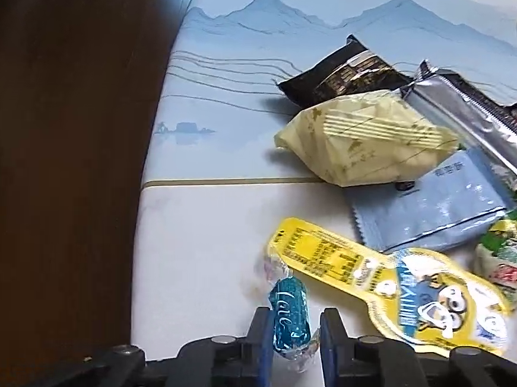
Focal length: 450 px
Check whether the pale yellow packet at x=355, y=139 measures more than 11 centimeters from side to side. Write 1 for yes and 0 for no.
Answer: 0
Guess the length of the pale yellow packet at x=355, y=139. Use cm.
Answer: 9.5
